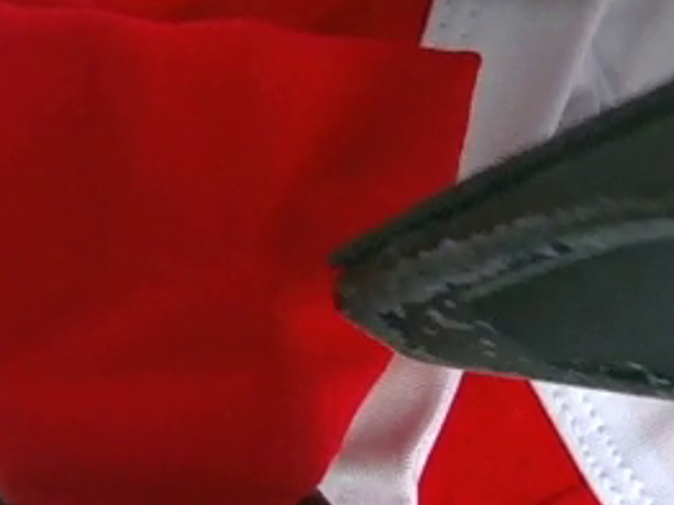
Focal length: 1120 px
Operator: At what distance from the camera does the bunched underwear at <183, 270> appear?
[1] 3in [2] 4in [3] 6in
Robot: 2
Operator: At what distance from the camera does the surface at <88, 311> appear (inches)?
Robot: 4in
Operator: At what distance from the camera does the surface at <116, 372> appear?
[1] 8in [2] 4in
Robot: 2
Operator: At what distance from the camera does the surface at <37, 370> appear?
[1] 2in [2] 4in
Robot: 2
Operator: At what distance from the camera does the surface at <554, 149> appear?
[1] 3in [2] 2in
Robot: 1
